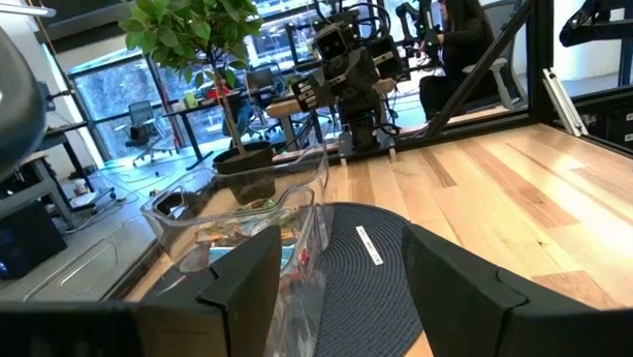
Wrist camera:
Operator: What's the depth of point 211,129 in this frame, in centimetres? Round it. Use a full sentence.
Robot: The distance from the camera to point 211,129 is 463 centimetres.
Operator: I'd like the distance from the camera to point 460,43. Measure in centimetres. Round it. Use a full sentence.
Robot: The camera sees point 460,43 at a depth of 206 centimetres.
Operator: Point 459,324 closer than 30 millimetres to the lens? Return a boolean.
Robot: False
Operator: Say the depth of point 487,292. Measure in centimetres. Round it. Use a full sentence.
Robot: Point 487,292 has a depth from the camera of 6 centimetres.
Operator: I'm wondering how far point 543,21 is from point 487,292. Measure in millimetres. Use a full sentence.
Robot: Measured in 3D, the distance from point 487,292 to point 543,21 is 745 millimetres.
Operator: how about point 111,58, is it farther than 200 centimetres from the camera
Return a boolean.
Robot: True
